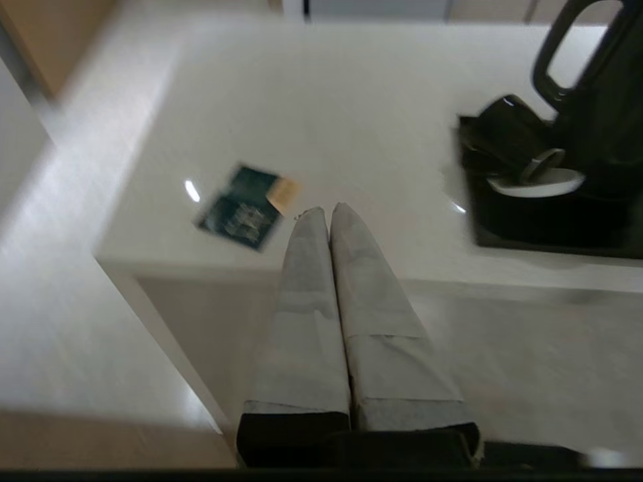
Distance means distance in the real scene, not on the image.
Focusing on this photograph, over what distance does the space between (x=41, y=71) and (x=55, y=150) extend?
16.38 inches

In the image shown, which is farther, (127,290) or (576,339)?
(576,339)

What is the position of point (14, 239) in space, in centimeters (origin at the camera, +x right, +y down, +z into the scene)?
(-122.2, -0.7, 162.9)

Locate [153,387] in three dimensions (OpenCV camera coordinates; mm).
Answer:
(-540, 468, 1343)

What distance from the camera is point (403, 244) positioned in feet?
1.816

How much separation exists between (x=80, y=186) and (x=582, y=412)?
6.416 feet

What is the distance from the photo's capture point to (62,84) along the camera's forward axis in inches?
82.35

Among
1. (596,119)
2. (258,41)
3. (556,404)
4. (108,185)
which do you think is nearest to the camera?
(596,119)

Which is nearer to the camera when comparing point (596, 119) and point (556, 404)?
point (596, 119)

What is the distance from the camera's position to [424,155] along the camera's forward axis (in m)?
0.639

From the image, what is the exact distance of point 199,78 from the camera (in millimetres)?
727

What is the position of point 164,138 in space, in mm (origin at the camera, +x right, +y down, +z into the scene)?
(-240, -156, 647)

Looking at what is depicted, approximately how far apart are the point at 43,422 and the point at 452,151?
142.3 centimetres

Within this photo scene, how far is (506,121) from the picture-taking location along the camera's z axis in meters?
0.580

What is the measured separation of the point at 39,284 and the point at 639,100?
176.0cm

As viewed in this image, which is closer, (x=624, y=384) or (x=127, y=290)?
(x=127, y=290)

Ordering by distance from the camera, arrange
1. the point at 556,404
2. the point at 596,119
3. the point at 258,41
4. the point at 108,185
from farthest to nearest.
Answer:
1. the point at 108,185
2. the point at 556,404
3. the point at 258,41
4. the point at 596,119

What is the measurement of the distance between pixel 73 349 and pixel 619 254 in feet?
4.973

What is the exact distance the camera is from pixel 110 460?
47.69 inches

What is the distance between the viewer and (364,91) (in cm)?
71.8

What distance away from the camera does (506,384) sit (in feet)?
4.230

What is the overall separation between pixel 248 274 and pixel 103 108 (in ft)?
6.162

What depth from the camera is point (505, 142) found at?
1.926ft
